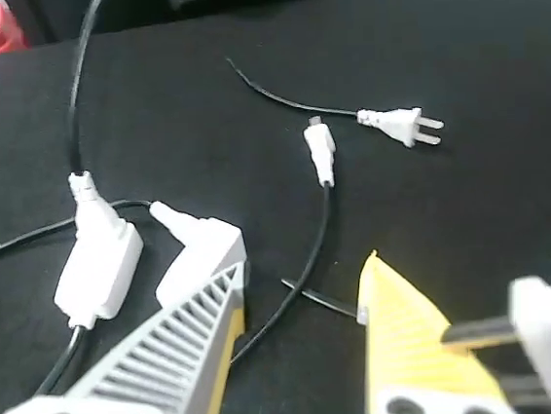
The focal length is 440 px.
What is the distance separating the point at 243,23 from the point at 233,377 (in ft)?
1.03

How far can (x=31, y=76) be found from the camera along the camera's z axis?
37.8 centimetres

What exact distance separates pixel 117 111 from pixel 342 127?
17.3cm

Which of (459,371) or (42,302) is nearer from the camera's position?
(459,371)

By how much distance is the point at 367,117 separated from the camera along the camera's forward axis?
30.0cm

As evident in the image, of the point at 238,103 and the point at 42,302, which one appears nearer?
the point at 42,302

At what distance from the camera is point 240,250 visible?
0.23 meters

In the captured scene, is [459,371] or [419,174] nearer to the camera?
[459,371]

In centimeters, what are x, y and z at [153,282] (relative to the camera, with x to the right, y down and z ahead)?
(-6.7, 4.1, 24.3)

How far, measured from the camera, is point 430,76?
338 millimetres

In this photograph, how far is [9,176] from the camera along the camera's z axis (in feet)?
1.00

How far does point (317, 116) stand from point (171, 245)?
0.14m

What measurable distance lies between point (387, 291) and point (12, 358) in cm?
20.4

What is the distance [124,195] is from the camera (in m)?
0.29

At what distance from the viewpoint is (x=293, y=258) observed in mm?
247

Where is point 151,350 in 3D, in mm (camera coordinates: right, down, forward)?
(-25, 29, 91)

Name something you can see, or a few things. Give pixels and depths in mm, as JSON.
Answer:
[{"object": "white socket", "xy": [198, 248], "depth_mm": 218}]

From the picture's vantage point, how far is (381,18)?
39.2cm
